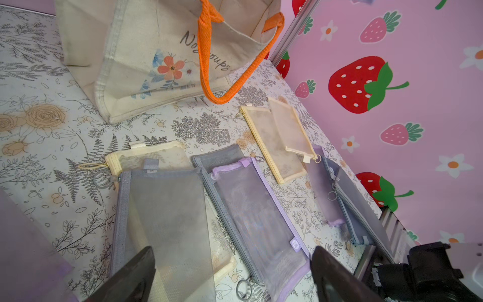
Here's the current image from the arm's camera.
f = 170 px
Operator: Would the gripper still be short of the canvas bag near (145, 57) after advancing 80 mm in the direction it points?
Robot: yep
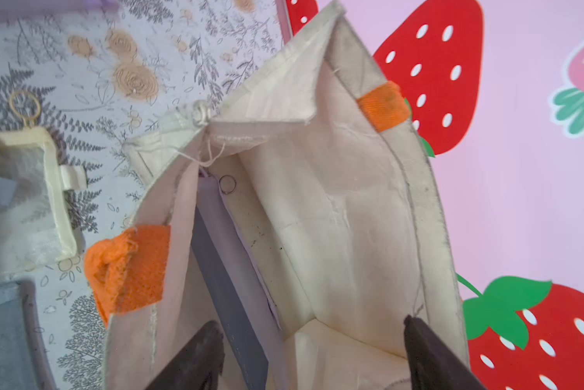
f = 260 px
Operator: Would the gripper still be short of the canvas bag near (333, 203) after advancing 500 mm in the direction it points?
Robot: nope
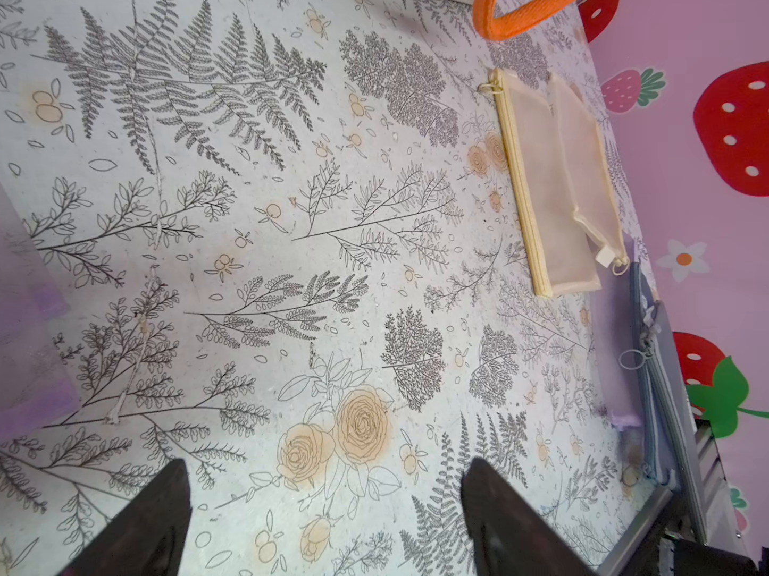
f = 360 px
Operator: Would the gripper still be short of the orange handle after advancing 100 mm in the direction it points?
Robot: yep
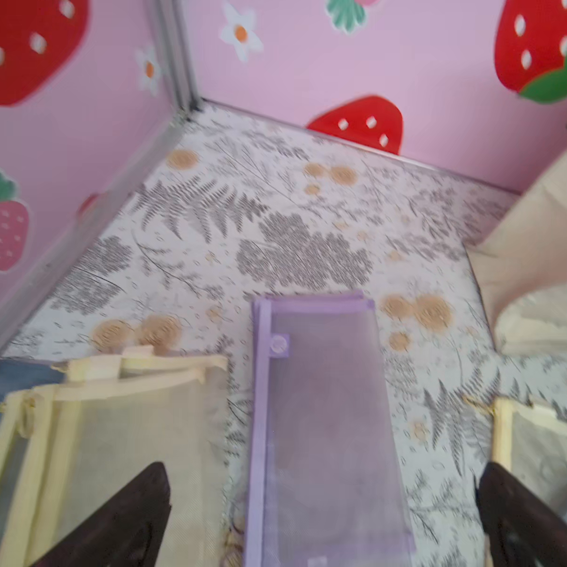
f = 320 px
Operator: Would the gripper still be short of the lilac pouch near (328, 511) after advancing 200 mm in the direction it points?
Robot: nope
